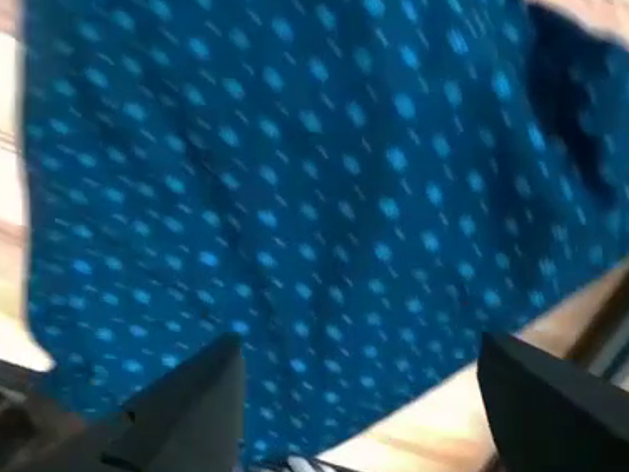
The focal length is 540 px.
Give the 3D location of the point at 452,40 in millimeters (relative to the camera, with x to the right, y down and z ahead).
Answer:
(41, -57, 161)

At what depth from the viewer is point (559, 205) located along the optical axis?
6.54 inches

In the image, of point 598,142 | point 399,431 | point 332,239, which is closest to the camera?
point 598,142

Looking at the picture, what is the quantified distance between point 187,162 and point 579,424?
0.162 meters

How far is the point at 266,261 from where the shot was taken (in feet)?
0.661

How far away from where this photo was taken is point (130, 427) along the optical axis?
0.065m

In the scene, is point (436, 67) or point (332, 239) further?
point (332, 239)

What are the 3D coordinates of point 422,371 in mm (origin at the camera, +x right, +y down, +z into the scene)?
(45, 56, 219)

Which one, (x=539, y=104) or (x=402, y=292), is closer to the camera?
(x=539, y=104)

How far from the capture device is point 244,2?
6.78 inches

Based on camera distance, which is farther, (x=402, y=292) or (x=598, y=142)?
(x=402, y=292)

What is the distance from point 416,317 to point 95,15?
16.0cm

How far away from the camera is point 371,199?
177 mm

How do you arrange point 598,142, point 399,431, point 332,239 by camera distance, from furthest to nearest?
point 399,431 > point 332,239 > point 598,142

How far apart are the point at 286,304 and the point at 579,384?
138mm

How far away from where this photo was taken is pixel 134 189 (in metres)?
0.215

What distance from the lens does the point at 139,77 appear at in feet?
0.642

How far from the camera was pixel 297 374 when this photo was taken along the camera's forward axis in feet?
0.737

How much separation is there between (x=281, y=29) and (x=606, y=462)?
0.147 meters

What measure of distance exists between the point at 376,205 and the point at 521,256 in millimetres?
51

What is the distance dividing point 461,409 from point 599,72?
0.627 feet

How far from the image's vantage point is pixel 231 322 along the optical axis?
22.6 centimetres

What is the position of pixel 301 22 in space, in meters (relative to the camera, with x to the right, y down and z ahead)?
(-0.004, -0.065, 0.167)
